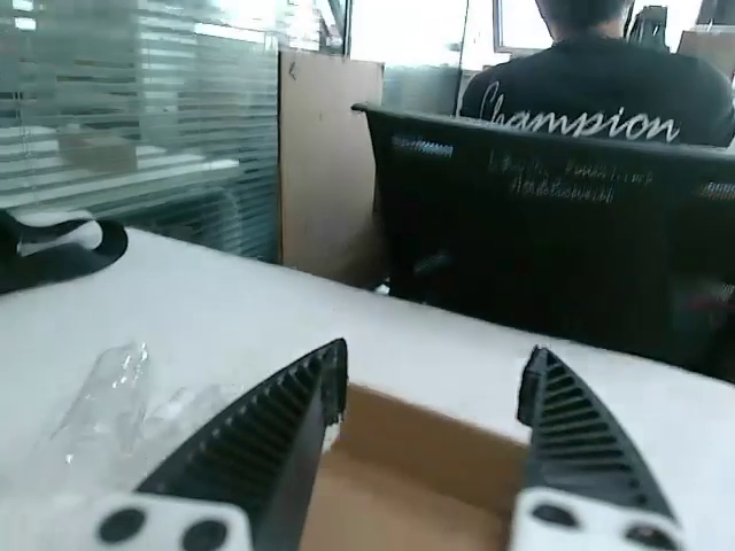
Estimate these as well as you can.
1. Need the closer of the box seen at column 425, row 471 and the black chair seen at column 551, row 218 to the camera.
The box is closer.
2. Which of these two is further from the camera: pixel column 635, row 397, pixel column 554, row 505?
Pixel column 635, row 397, it's more distant.
3. What's the depth to pixel column 380, row 441?
Estimated at 30.4 centimeters.
4. Depth reading at pixel column 187, row 522?
Roughly 7.3 centimeters from the viewpoint.
5. Tell me the distance between the camera and pixel column 293, row 140.
The camera is 103.2 centimeters from pixel column 293, row 140.
